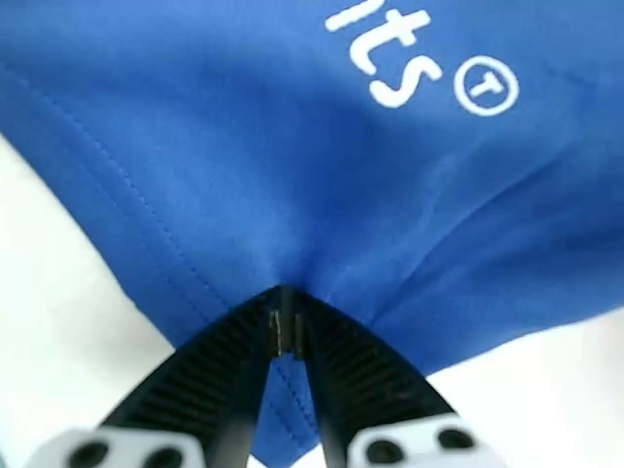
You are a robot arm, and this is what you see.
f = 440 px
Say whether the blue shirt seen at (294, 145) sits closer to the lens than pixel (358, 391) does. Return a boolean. false
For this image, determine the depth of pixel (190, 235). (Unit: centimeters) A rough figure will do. 13
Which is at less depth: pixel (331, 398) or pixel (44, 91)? pixel (331, 398)
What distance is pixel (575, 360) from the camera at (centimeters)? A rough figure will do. 12
